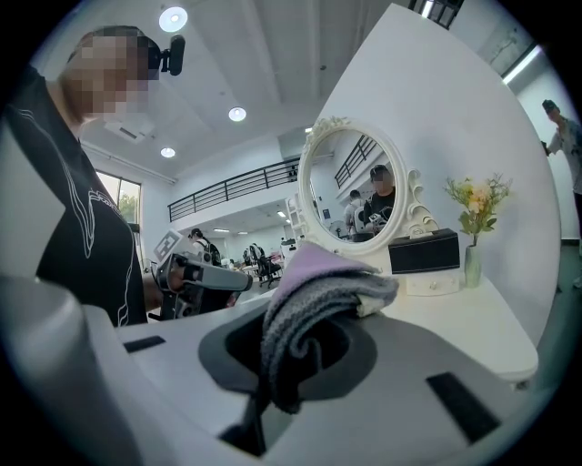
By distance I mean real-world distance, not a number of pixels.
Query: Let me check the distance from the spot at pixel (240, 206) to the spot at pixel (292, 240).
Result: 7.4 ft.
Query: Looking at this photo, what's the depth of the spot at pixel (240, 206)?
Result: 14.3 ft.
Query: Depth check: which is nearer the camera, the spot at pixel (271, 128) or the spot at pixel (397, 310)?
Result: The spot at pixel (397, 310).
Query: is the spot at pixel (284, 182) further away than 10 ft from cam
Answer yes or no.
Result: Yes.
Query: depth of the spot at pixel (279, 177)
Result: 14.4 ft.
Query: how far away is the spot at pixel (292, 240) from the camera in this shot
Result: 10.8 ft.
Query: Tell me if the spot at pixel (205, 271) is nearer to the camera than 0.3 ft. Answer yes or no.
Result: No.
